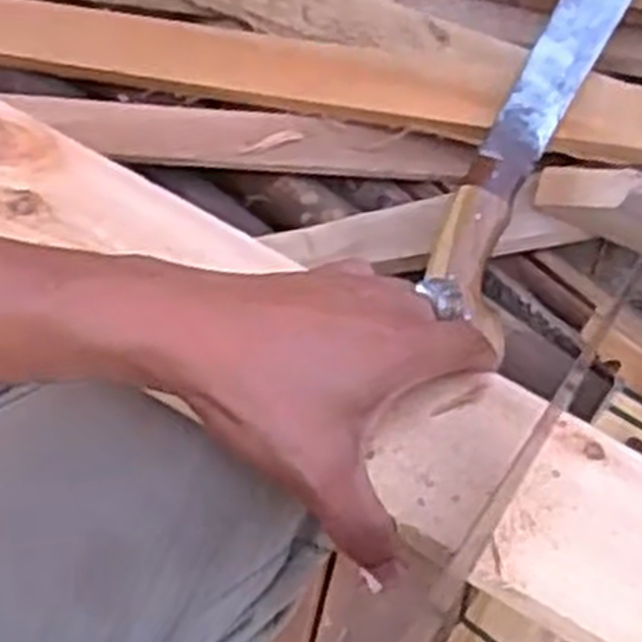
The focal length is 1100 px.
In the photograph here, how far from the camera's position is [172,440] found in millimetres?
423

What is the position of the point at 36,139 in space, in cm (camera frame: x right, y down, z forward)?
(-12.6, -8.1, 50.1)

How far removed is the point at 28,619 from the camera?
0.407 m

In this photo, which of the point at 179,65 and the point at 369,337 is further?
the point at 179,65

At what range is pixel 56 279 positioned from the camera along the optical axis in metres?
0.357

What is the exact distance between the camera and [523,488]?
418 mm

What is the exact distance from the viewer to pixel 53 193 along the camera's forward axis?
481mm

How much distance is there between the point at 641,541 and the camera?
0.412 metres

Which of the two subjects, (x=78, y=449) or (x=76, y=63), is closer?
(x=78, y=449)

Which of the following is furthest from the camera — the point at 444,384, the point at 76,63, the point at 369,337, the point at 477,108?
the point at 76,63

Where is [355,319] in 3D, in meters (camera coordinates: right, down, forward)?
(0.013, 0.000, 0.406)

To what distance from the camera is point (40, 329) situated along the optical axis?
1.167ft

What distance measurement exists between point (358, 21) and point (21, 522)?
493 mm

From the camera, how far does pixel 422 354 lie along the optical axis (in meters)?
0.418

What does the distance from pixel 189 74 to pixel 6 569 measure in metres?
0.452

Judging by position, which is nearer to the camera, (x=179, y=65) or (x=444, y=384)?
(x=444, y=384)

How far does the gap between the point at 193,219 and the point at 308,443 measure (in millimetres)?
143

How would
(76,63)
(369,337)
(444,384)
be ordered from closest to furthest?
(369,337)
(444,384)
(76,63)

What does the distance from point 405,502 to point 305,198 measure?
1.250 feet

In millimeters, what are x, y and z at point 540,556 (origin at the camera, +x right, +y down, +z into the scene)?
(81, 87, 398)

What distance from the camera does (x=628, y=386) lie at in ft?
2.005

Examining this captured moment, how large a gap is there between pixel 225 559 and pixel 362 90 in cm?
40.6

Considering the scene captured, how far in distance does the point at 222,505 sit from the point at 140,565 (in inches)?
1.48
